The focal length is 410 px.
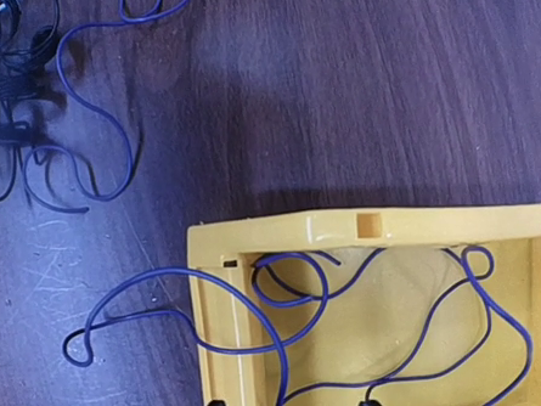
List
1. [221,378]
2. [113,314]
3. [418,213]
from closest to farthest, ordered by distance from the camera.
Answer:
[418,213], [221,378], [113,314]

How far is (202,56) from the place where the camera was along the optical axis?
0.19m

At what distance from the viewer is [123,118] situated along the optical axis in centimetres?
18.3

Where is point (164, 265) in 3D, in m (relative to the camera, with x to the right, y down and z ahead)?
(-0.048, 0.028, 0.180)

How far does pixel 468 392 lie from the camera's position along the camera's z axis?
0.593ft

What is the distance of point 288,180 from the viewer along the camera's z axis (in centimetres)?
18.5

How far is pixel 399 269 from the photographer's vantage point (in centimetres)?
18.3

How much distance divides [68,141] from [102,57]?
44 mm

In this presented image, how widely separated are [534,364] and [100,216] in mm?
233

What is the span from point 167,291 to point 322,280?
70 millimetres

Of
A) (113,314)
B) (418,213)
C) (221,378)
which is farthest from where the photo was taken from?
(113,314)

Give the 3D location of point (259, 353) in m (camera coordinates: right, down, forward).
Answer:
(-0.004, 0.054, 0.143)

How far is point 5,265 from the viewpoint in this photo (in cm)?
17.6

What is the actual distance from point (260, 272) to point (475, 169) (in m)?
0.12

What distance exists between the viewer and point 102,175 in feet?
0.59

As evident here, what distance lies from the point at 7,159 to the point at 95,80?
60mm

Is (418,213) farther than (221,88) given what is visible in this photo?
No

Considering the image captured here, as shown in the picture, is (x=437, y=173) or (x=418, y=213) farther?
(x=437, y=173)

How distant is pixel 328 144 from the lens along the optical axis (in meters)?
0.19

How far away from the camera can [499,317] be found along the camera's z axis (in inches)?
7.25

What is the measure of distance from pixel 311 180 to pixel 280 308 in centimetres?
5.9

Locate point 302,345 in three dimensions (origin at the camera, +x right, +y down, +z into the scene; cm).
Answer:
(1.4, 6.5, 18.0)
